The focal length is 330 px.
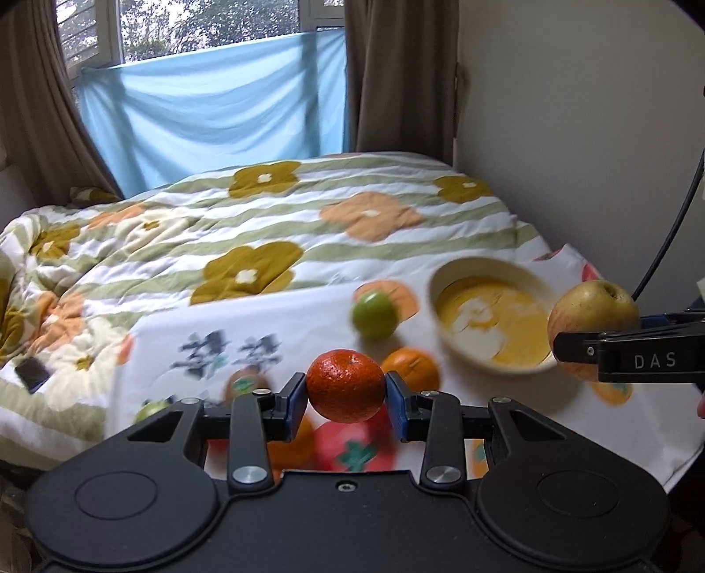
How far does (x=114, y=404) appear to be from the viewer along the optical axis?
0.962 ft

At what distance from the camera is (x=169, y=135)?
49.46 inches

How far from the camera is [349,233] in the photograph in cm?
86.9

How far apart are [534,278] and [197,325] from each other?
0.46 metres

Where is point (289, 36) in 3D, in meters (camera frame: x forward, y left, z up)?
(1.110, 0.261, 1.228)

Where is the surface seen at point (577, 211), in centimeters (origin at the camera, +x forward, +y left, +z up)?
(84.3, -75.0, 30.5)

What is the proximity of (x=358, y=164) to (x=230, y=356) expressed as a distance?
1043mm

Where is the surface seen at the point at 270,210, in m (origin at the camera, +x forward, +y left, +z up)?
(0.976, 0.239, 0.296)

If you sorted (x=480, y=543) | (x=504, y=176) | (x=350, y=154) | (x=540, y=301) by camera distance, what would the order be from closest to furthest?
(x=480, y=543) < (x=540, y=301) < (x=504, y=176) < (x=350, y=154)

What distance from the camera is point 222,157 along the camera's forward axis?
141.3 cm

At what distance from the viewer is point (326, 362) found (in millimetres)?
141

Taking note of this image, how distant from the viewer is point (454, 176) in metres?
1.17

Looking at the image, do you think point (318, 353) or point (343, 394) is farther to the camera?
point (318, 353)

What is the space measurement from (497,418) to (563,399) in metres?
0.31

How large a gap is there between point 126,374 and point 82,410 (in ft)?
1.03

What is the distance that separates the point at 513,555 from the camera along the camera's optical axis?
0.123 feet

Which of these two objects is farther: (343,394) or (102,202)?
(102,202)

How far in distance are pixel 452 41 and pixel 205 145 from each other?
50.01 inches

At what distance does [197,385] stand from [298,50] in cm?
152.2

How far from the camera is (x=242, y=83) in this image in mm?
1210

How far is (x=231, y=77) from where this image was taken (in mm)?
1174

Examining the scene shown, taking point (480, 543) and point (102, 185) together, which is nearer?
point (480, 543)

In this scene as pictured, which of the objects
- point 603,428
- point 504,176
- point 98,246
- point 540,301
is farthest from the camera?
point 504,176
